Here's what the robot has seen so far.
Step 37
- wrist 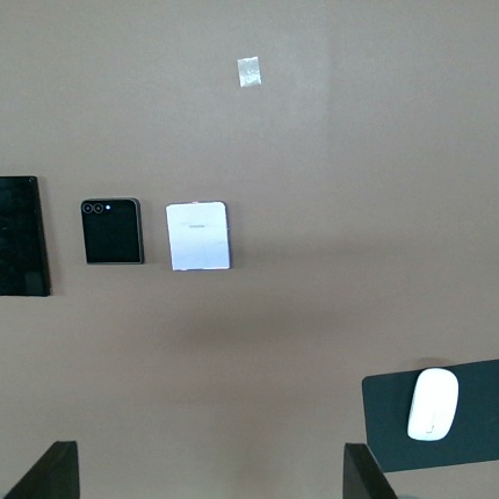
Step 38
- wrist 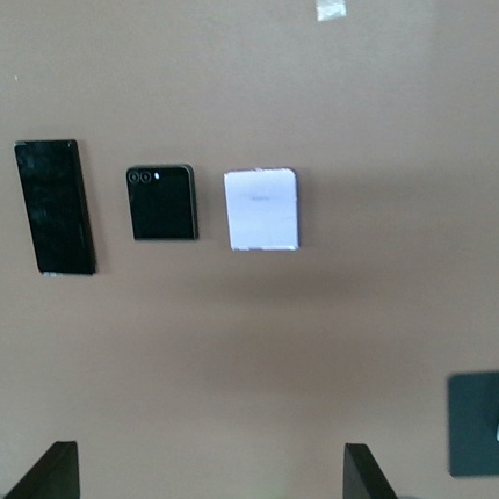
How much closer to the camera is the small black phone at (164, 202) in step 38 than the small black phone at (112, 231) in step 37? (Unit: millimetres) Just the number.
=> 78
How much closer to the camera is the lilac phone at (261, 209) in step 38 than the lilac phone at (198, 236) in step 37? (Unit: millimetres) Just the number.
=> 88
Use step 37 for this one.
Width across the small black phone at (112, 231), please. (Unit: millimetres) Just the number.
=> 76
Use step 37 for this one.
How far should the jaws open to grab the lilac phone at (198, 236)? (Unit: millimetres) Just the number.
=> 77
